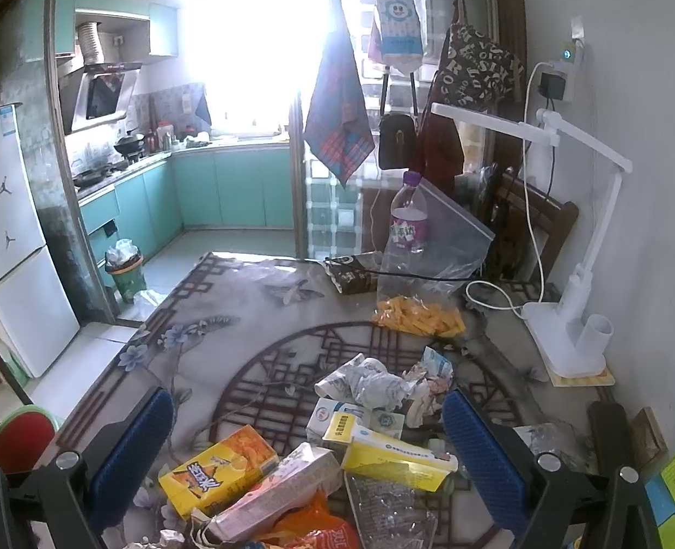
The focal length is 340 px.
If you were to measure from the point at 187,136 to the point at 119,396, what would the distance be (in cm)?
302.8

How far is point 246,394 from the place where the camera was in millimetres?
444

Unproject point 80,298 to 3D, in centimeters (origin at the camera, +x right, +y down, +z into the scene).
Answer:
(-161.0, 12.1, 165.4)

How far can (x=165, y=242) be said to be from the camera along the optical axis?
262.8 cm

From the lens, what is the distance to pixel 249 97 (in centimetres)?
275.4

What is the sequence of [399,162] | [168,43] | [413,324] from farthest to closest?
[168,43] > [399,162] > [413,324]

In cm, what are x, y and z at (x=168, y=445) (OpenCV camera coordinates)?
(-21.8, 22.2, 35.5)

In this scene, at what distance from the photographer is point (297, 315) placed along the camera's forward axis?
24.09 inches

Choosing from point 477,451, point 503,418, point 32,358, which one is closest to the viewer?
point 477,451

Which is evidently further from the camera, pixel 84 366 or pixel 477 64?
pixel 84 366

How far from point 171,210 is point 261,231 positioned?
33.19 inches

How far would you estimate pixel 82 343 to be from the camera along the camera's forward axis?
1.52 meters

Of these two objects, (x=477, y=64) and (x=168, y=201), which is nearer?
(x=477, y=64)

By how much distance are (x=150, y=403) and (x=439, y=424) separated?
1.340 ft

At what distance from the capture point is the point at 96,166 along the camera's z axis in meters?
2.19

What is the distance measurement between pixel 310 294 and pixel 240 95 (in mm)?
2842

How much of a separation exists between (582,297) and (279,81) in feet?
9.69

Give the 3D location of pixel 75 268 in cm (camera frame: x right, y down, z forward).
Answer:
(-155.7, -6.9, 155.4)

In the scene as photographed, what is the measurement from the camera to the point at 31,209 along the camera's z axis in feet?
3.87

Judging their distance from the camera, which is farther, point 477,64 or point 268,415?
point 477,64

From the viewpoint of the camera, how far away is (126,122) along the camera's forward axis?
2.49 metres

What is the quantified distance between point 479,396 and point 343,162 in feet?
2.75

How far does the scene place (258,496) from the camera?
0.842 feet
